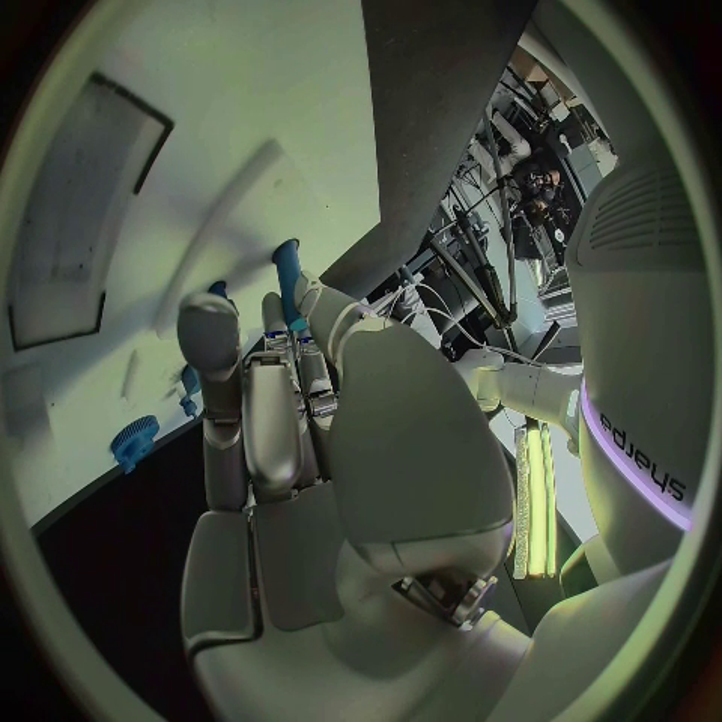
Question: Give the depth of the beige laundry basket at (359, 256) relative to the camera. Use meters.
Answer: No beige laundry basket in view, so I can't say.

